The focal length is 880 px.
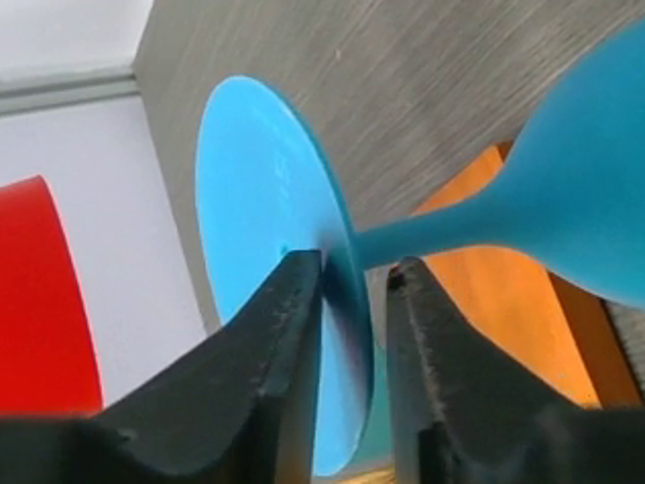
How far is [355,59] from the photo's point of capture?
18.63 inches

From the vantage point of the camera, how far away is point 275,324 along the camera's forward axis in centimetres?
10.7

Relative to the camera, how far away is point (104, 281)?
0.965m

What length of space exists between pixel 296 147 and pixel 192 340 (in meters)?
0.858

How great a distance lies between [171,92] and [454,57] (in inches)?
19.35

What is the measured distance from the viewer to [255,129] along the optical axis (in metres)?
0.154

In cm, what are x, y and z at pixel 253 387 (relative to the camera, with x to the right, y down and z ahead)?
(-0.6, 1.4, 8.7)

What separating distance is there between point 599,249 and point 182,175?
733 mm

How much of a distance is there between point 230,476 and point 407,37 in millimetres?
378

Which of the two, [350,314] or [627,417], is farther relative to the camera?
[350,314]

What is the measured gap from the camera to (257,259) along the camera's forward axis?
17.1 cm

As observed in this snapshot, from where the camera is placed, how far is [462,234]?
0.508 feet

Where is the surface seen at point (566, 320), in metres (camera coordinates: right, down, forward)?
(0.090, 0.028, 0.323)

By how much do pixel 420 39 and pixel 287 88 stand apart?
173 millimetres

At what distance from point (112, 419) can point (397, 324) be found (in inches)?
1.78

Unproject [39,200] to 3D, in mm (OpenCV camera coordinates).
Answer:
(-91, -14, 289)

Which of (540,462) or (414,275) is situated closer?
(540,462)

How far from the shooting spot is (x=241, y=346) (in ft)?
0.323

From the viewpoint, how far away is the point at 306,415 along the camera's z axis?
4.34 inches

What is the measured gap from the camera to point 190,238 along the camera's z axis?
2.936 feet
